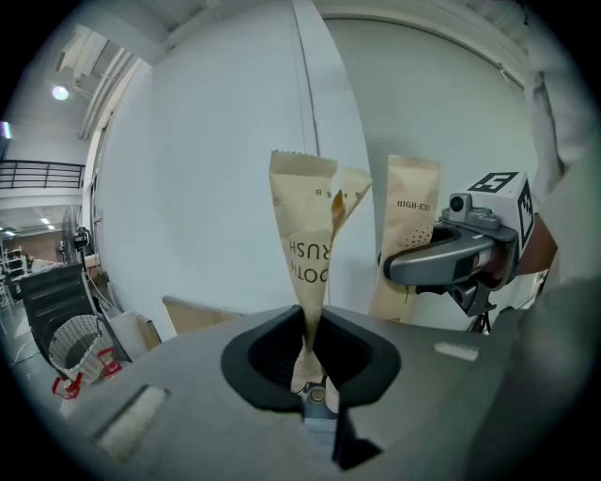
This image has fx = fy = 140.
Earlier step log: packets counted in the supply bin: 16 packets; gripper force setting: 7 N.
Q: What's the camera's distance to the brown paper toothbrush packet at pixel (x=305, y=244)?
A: About 8.5 centimeters.
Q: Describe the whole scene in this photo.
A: A black gripper in the foreground holds a brown paper packet with dark printing, while a second gripper device on the right holds a similar packet. Behind them are pale walls and a grey surface. On the left, a dark chair and a light basket with red handles stand in a larger room.
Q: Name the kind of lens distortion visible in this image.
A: Fisheye distortion with dark corners
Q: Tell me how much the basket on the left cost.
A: The photo doesn't show what the basket cost, so I can't tell.
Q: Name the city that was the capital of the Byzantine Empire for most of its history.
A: Constantinople was the capital of the Byzantine Empire for most of its history.
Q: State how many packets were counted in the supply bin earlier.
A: 16 packets
